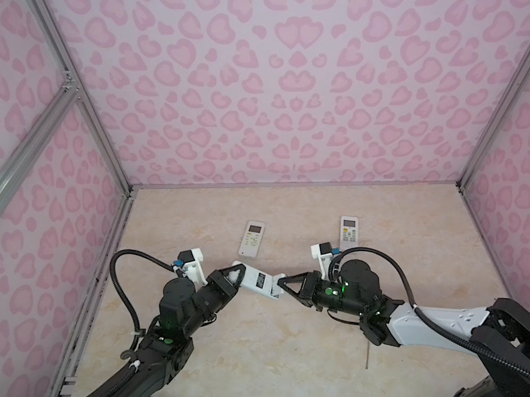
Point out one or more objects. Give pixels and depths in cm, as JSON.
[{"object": "white remote control", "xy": [252, 237], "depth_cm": 106.8}]
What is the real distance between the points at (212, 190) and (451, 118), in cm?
79.5
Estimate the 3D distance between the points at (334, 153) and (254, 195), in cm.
30.3
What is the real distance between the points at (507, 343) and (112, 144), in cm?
112.1
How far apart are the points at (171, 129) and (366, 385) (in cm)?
89.0
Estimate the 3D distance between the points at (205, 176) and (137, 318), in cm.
64.7
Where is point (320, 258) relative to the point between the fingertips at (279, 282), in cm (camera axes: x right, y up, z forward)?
9.2, 5.7, -2.1
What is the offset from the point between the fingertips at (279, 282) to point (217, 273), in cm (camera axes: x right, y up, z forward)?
-13.1, 3.2, -7.6
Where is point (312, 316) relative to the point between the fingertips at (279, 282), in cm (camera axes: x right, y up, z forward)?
8.8, -11.2, 11.6
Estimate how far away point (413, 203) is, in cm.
119.3
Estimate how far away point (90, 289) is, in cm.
102.7
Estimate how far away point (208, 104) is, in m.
1.03
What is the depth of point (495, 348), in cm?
45.8
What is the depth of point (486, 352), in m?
0.46
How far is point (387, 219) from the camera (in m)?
1.15
